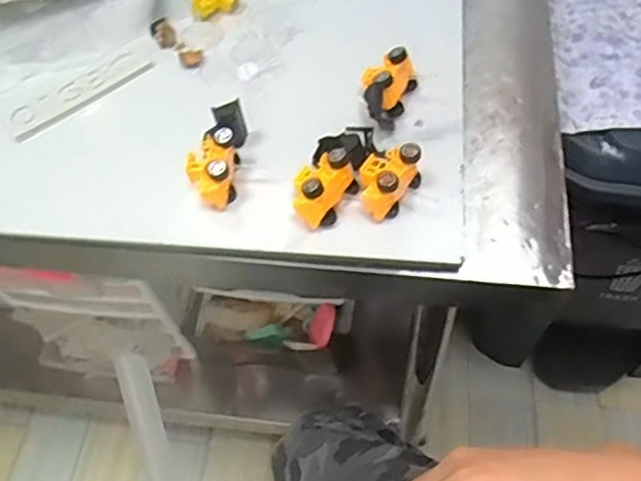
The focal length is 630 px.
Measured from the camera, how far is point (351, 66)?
543 millimetres

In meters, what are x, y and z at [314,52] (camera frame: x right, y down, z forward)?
(-0.005, -0.166, 0.555)

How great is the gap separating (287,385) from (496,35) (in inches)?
25.45

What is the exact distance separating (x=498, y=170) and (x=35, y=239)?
0.363 metres

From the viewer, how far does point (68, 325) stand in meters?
0.969

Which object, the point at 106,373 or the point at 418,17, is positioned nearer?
the point at 418,17

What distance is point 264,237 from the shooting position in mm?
479

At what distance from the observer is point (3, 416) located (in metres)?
1.181

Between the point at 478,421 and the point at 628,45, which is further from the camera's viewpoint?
the point at 478,421

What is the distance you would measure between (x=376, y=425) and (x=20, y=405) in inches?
29.54

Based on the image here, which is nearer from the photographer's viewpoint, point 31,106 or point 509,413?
point 31,106

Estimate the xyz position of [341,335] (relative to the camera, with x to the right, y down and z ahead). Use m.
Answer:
(0.037, 0.164, 1.072)

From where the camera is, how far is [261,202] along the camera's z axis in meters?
0.481

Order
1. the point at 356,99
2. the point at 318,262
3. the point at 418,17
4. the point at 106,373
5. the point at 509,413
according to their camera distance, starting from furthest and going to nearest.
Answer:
the point at 509,413 → the point at 106,373 → the point at 418,17 → the point at 356,99 → the point at 318,262

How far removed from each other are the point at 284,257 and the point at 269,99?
153 mm

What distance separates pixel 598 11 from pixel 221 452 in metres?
0.920

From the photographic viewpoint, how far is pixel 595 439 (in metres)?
1.122

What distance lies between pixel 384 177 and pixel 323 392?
645 mm

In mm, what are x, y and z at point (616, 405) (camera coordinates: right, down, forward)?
(537, 298, 1125)

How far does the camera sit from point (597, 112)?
0.659 meters

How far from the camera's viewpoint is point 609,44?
70.4 centimetres

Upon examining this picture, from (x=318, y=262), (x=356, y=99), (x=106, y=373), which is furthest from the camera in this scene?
(x=106, y=373)

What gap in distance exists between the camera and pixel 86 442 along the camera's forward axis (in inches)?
45.03
